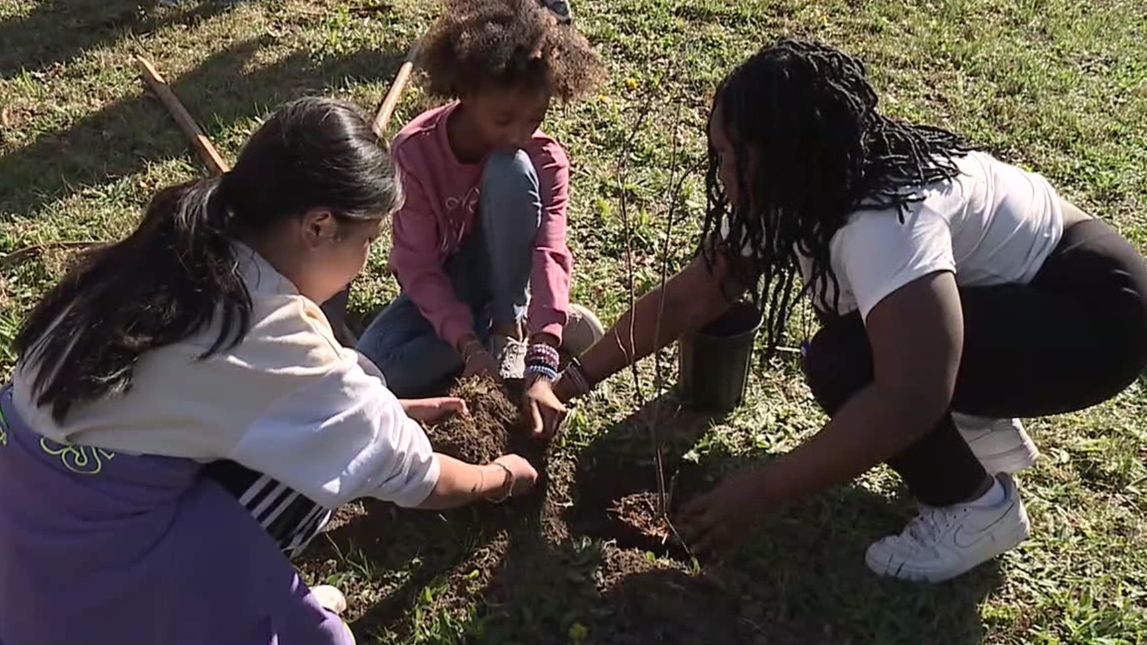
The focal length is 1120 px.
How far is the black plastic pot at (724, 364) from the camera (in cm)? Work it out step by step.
Endpoints: (739, 301), (712, 413)
Actual span ≈ 27.9 cm
Apparent span = √((739 − 712)² + (413 − 301)²) = 115 px
Distance = focal length × actual span / apparent span = 1120 × 27.9 / 115 = 271.7 cm
